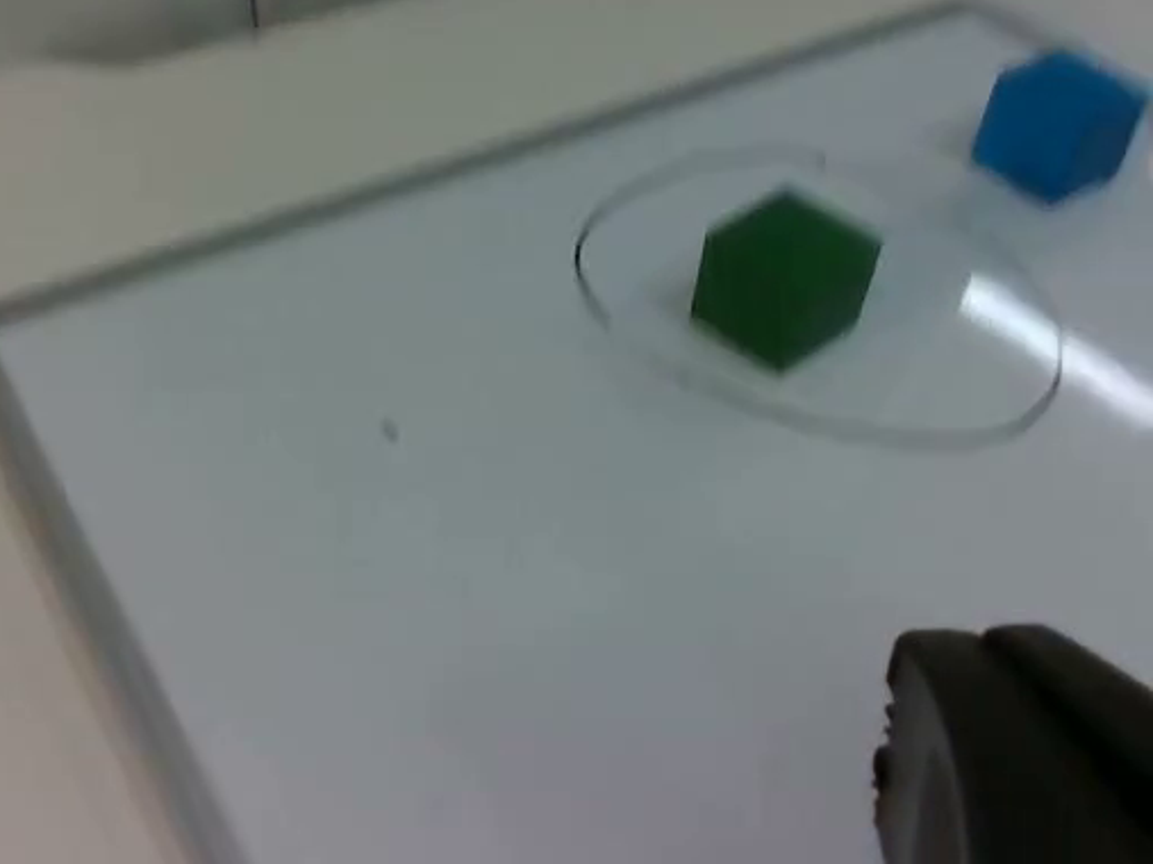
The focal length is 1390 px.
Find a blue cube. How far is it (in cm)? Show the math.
Position in the image: (1056, 123)
Edges: (1022, 195), (1090, 59)
Apparent size = √((1090 - 1022)² + (195 - 59)²) = 152 px
True size ≈ 6.8 cm
Distance from the camera = focal length × true size / apparent size = 1390 × 6.8 / 152 = 62.2 cm
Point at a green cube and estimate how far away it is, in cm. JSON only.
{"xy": [787, 280], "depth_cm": 53.7}
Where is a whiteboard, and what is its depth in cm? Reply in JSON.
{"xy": [449, 594], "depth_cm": 48.3}
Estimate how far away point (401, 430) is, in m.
0.543
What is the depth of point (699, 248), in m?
0.630
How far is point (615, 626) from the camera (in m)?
0.474
